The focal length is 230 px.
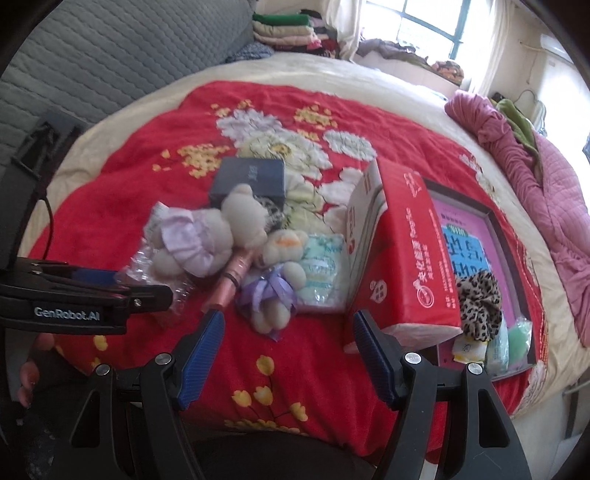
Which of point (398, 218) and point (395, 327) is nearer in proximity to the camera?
point (395, 327)

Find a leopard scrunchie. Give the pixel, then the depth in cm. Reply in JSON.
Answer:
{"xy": [479, 307], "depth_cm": 16.4}

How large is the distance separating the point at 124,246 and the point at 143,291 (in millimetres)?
139

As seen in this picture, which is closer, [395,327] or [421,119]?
[395,327]

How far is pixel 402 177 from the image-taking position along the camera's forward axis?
20.5 cm

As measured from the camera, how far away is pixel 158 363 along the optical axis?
70mm

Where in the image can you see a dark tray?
(490,218)

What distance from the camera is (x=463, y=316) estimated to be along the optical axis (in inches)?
6.66

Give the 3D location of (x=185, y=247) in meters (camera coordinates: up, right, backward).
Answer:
(0.004, -0.081, -0.163)

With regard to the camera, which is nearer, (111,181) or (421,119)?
(111,181)

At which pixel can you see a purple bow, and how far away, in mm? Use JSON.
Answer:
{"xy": [275, 281], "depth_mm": 187}

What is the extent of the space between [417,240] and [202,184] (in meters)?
0.271

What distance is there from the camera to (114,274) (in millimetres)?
168

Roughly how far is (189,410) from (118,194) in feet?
0.985

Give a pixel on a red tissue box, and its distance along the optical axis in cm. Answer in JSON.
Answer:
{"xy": [402, 259], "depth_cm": 14.9}

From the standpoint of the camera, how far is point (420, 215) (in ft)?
0.590

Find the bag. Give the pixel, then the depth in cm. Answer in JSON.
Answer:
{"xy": [140, 267], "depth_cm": 15.4}

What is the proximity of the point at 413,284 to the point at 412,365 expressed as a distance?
81 mm

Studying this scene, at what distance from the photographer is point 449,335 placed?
137 mm

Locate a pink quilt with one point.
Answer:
[553, 207]

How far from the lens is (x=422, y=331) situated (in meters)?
0.129

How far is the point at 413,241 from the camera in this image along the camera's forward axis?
160 millimetres

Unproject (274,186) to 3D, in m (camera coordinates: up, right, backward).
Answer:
(0.065, -0.016, -0.216)
